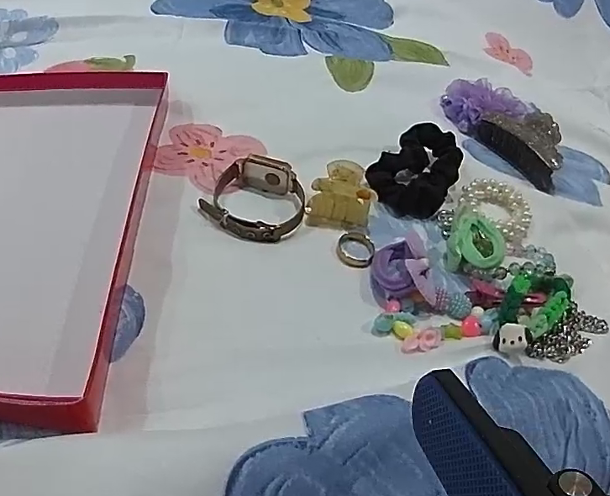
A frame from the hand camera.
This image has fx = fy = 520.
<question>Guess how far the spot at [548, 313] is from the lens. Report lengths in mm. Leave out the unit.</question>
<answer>277</answer>
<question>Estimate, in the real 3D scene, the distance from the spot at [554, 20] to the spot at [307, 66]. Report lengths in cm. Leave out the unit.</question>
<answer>44.5</answer>
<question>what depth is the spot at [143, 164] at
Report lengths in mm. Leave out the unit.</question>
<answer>288</answer>
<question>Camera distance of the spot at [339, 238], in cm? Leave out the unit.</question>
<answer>31.6</answer>
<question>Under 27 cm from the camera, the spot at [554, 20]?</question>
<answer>no</answer>
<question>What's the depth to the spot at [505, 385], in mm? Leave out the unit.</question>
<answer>237</answer>
